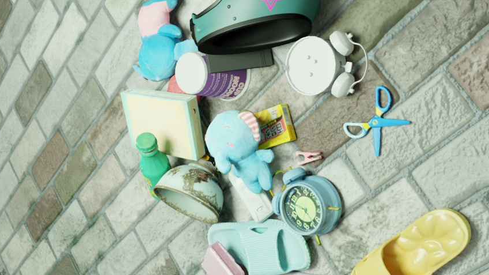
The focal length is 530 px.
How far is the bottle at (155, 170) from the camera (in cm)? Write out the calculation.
Edge pixels: (135, 145), (159, 199)
Physical size across the view ≈ 13.2 cm
Size in the image = √((159 − 135)² + (199 − 145)²) = 59 px
Distance = focal length × physical size ÷ size in the image = 530 × 13.2 ÷ 59 = 118.6 cm
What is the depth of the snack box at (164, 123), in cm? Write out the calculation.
Edge pixels: (127, 124), (201, 124)
Physical size across the view ≈ 16.6 cm
Size in the image = 201 − 127 = 74 px
Distance = focal length × physical size ÷ size in the image = 530 × 16.6 ÷ 74 = 118.9 cm
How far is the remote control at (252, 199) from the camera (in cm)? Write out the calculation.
Edge pixels: (232, 170), (263, 220)
Physical size across the view ≈ 12.3 cm
Size in the image = √((263 − 232)² + (220 − 170)²) = 59 px
Distance = focal length × physical size ÷ size in the image = 530 × 12.3 ÷ 59 = 110.5 cm
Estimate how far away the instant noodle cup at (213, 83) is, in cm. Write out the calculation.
Edge pixels: (174, 69), (248, 83)
Physical size across the view ≈ 15.5 cm
Size in the image = √((248 − 174)² + (83 − 69)²) = 75 px
Distance = focal length × physical size ÷ size in the image = 530 × 15.5 ÷ 75 = 109.5 cm
